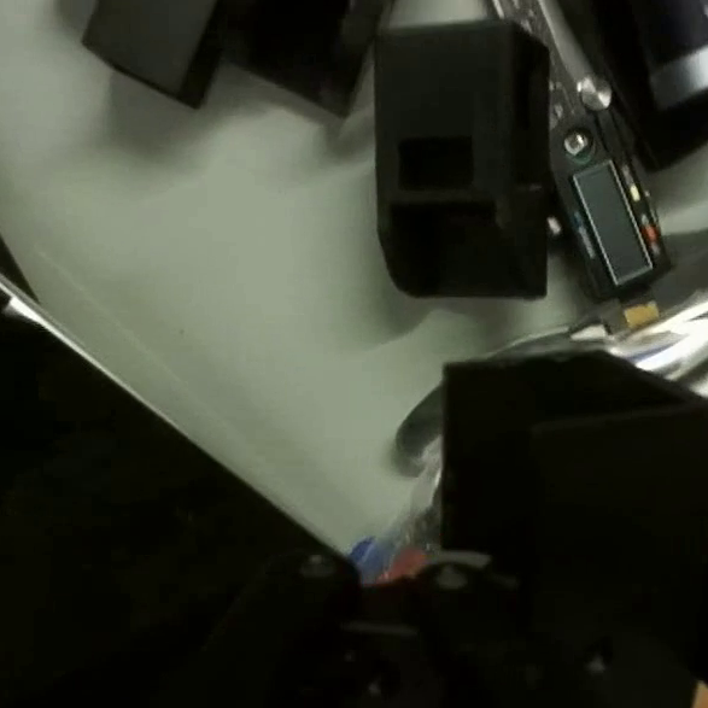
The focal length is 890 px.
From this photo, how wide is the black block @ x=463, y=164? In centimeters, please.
approximately 5 centimeters
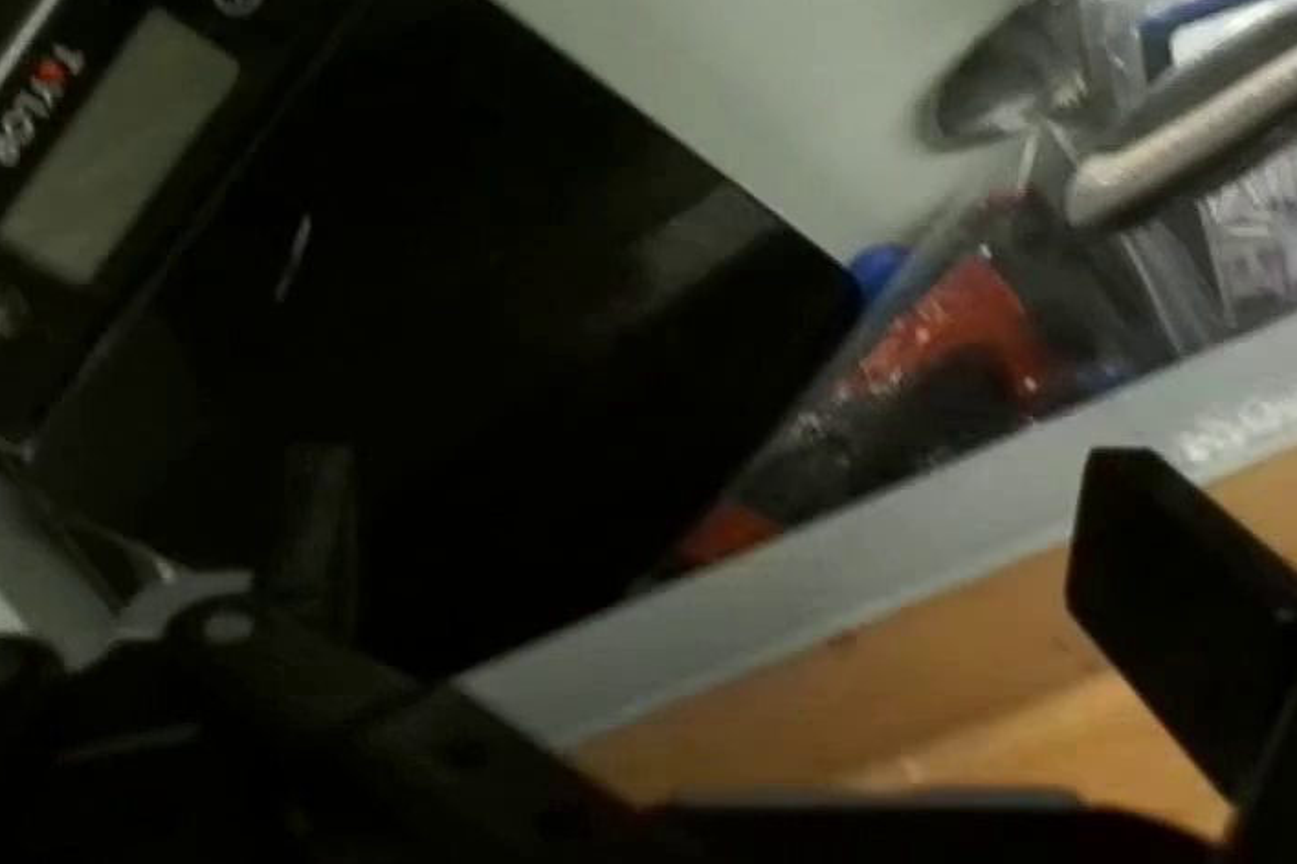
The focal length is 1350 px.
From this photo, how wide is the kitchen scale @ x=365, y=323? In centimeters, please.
approximately 19 centimeters
